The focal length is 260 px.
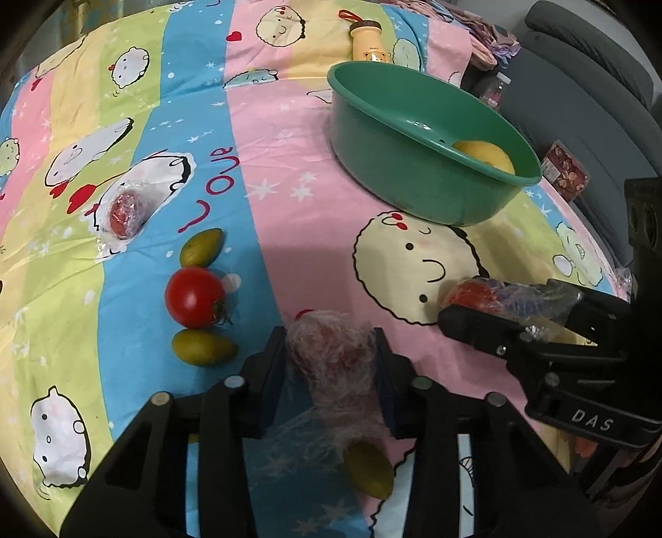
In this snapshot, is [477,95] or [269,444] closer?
[269,444]

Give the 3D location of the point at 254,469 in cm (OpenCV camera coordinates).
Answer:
(-3.5, 8.9, 8.4)

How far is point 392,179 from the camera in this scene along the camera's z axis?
16.4cm

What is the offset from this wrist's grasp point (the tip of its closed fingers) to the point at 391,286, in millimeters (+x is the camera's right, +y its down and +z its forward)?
(36, -25, 20)

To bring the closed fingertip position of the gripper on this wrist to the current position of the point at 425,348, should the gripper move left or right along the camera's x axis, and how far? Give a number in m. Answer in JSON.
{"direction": "right", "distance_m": 0.053}

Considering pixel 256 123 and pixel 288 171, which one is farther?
pixel 256 123

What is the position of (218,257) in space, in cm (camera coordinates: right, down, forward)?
(-7.0, -0.8, 14.5)

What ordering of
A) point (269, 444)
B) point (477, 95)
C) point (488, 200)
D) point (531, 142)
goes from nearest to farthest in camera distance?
point (269, 444) < point (488, 200) < point (531, 142) < point (477, 95)

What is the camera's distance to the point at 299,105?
26.7 cm

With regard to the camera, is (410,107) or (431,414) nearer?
(431,414)

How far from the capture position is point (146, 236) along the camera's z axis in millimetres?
143

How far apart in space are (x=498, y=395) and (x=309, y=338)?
0.270ft

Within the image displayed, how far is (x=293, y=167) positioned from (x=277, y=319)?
134 millimetres

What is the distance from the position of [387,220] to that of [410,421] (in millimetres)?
142

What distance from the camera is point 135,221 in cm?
13.5

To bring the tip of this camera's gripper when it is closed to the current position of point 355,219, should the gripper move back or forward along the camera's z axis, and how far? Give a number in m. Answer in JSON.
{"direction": "forward", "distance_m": 0.047}

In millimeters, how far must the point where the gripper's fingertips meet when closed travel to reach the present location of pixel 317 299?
22

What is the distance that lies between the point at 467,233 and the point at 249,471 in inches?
8.66

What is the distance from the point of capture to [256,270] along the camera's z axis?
14.4cm

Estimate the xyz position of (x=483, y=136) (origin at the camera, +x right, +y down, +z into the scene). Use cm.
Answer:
(17.8, -15.7, 22.9)

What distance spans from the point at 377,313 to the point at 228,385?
0.091m

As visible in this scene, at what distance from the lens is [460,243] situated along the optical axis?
0.180 meters

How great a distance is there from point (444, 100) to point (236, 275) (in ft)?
0.987

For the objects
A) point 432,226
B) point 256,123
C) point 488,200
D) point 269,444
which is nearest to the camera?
point 269,444

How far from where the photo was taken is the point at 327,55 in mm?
357

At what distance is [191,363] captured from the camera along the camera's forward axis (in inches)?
4.07

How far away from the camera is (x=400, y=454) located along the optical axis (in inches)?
3.69
